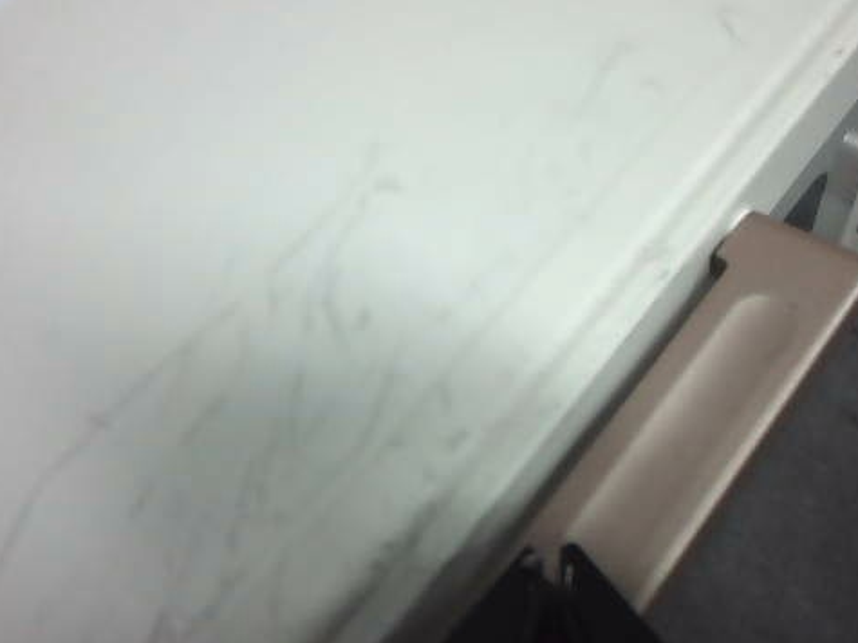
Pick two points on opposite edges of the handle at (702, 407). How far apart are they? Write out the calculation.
Real span ≈ 2.2 cm
Edges: (648, 370), (757, 444)
Apparent span = sqrt((757 - 648)^2 + (444 - 370)^2) = 132 px
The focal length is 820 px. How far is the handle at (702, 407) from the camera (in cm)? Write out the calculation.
Depth = focal length * real span / apparent span = 820 * 2.2 / 132 = 13.7 cm
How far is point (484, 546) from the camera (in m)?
0.126
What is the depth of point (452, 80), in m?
0.165
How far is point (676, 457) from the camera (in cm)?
12.8
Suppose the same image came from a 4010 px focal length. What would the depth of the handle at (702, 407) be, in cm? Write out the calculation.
Depth = focal length * real span / apparent span = 4010 * 2.2 / 132 = 66.8 cm
